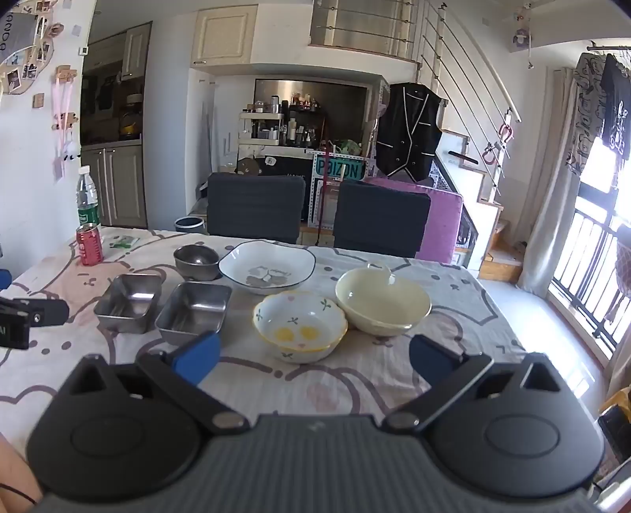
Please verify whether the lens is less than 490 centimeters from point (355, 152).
Yes
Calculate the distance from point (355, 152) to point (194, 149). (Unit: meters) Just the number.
1.331
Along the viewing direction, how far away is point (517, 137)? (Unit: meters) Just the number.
2.231
